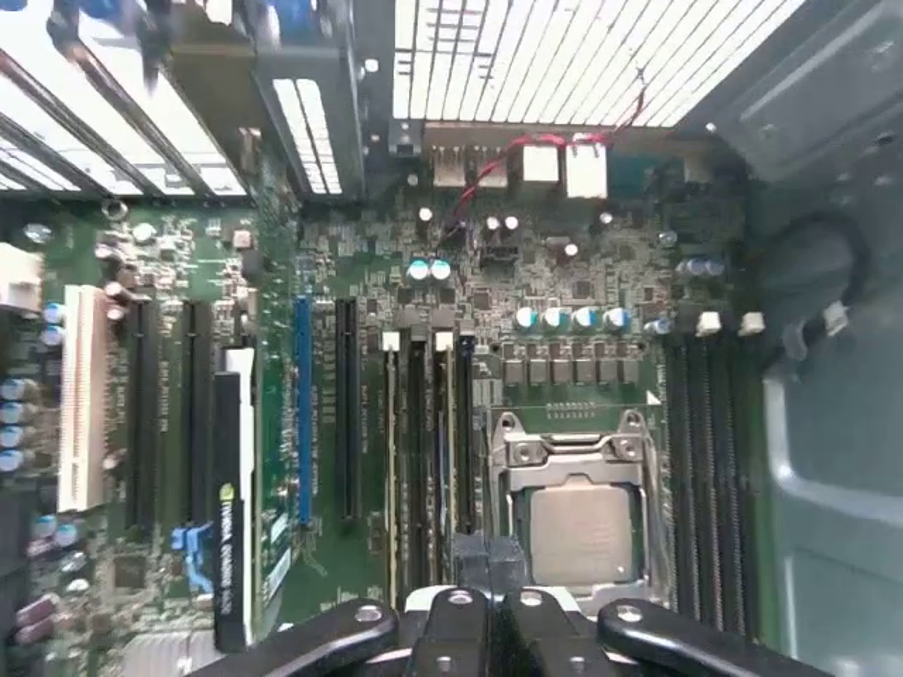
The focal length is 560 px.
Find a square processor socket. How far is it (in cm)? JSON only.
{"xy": [582, 521], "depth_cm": 23.3}
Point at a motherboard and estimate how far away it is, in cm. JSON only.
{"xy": [274, 402], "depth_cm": 18.7}
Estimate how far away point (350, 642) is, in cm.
8.6
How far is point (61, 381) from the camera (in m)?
0.213
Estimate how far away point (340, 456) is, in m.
0.228
